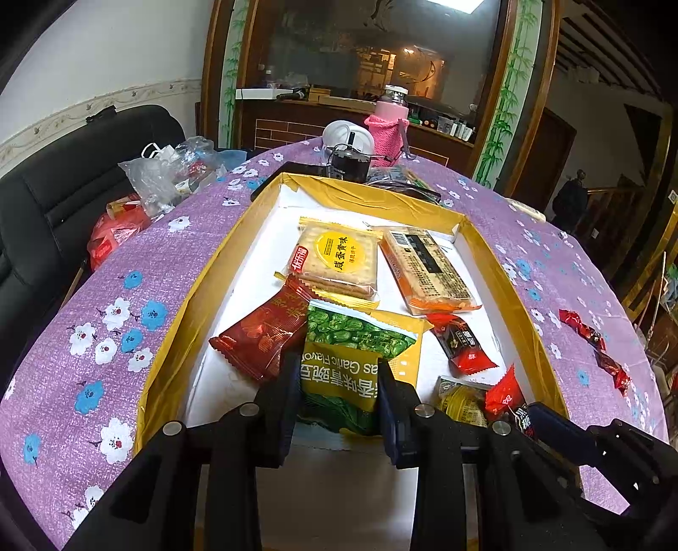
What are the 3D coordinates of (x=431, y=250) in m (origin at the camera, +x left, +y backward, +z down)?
(-0.096, -0.243, -0.041)

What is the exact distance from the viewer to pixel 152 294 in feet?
0.536

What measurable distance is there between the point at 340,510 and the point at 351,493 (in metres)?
0.011

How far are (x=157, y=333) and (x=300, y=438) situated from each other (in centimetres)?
11.5

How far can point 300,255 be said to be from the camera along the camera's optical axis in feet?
0.644

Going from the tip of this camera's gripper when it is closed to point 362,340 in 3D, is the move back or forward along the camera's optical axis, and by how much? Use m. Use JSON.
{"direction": "back", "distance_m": 0.022}

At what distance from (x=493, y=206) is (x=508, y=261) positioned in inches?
10.00

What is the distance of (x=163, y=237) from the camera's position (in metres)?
0.206

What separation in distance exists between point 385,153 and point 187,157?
81.4cm

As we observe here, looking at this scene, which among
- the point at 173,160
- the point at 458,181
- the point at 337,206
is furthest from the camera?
the point at 173,160

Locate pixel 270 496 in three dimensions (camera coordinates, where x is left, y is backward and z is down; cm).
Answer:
(3.1, -9.4, 9.8)

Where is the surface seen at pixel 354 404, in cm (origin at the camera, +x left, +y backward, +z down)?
(-0.8, -10.1, 4.6)

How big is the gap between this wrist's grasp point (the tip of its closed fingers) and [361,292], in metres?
0.071

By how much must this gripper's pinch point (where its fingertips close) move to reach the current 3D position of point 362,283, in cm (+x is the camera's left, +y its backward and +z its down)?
(-2.1, -6.0, -4.1)

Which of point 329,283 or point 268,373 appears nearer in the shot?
point 268,373

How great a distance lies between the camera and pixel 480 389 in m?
0.124

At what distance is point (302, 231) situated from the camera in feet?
0.774

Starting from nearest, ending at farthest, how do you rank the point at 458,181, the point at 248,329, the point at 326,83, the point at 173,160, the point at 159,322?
the point at 248,329 < the point at 159,322 < the point at 458,181 < the point at 173,160 < the point at 326,83

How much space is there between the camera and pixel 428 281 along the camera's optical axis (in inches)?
8.05

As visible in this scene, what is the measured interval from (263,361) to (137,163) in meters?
0.939

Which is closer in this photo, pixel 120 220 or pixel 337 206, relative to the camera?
pixel 337 206

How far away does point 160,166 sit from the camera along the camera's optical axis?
2.392 ft

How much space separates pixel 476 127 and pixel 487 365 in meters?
1.281

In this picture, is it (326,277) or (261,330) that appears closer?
(261,330)

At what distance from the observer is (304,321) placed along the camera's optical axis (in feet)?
0.459

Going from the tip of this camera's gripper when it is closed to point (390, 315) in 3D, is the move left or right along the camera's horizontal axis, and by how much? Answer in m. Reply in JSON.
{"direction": "right", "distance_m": 0.031}

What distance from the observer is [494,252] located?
12.59 inches
